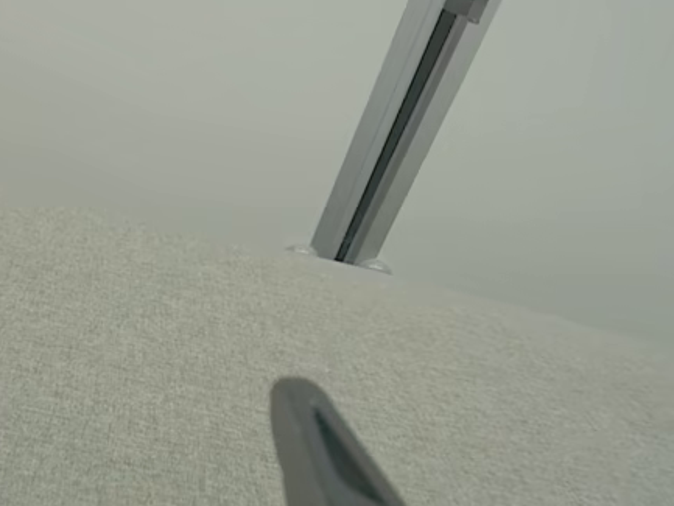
Which one is less deep in the scene, the surface at (491, 172) or the surface at (606, 402)?
the surface at (606, 402)
In this picture, how far from the camera is the surface at (313, 450)?
8.9 cm
So how far away from us is the surface at (189, 168) in this picture?
71.2 cm
Let me know the depth of the surface at (221, 484).
24.0 cm
Tell me the distance between the camera and the surface at (238, 491).
24.0 cm
How far would I have to move to get from the surface at (606, 402) to the surface at (221, 484) in a straight line?
21.6 cm
